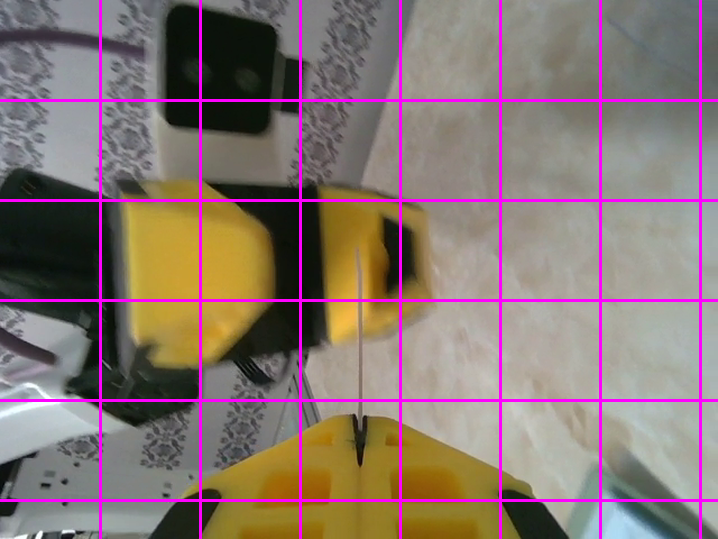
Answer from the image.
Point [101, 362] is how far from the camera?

approximately 26.4 cm

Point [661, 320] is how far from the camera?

approximately 22.8 cm

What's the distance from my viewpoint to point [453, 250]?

approximately 42.1 cm

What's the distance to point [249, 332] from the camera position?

approximately 16.6 cm

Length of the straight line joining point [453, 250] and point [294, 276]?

approximately 27.0 cm

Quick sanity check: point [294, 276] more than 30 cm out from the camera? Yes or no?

no

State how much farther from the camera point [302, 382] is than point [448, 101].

approximately 29.2 cm

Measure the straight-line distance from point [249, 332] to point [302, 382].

approximately 63.6 cm

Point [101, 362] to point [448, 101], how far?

approximately 41.5 cm

